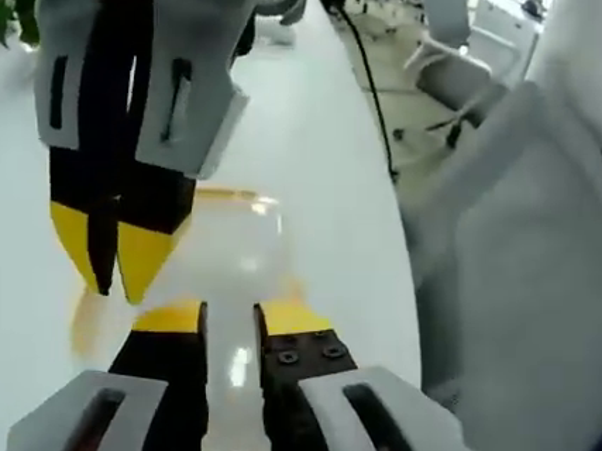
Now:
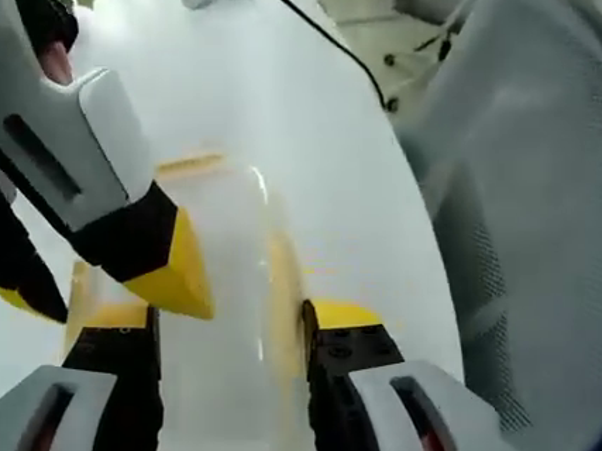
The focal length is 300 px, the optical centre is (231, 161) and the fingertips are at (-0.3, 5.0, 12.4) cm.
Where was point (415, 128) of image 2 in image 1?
[416, 208]
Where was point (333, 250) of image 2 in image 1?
[327, 293]
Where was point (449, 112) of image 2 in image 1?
[451, 198]
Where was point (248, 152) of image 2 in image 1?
[270, 192]
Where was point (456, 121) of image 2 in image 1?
[455, 208]
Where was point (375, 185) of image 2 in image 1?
[372, 246]
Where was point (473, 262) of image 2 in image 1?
[447, 345]
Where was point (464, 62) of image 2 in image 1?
[475, 159]
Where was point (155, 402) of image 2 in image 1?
[202, 407]
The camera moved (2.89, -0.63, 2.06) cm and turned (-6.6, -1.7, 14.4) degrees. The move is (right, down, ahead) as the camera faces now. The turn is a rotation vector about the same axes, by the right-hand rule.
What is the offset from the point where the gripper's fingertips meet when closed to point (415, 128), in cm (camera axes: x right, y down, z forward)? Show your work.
Match in image 1: (416, 208)
Lens distortion: too large to triangulate
Depth by eye ≈ 22.3 cm
Right of the camera ≈ 15.8 cm
Down from the camera ≈ -2.8 cm
Offset = (right, down, depth) − fingertips = (15.8, -2.8, 22.3) − (-0.3, 5.0, 12.4) = (16.1, -7.8, 9.9) cm
Between the fingers? no
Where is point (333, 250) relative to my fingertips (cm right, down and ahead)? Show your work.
Match in image 1: (327, 293)
Lens distortion: too large to triangulate
Depth by eye ≈ 19.2 cm
Right of the camera ≈ 7.0 cm
Down from the camera ≈ 6.1 cm
Offset = (right, down, depth) − fingertips = (7.0, 6.1, 19.2) − (-0.3, 5.0, 12.4) = (7.3, 1.1, 6.8) cm
Between the fingers? no
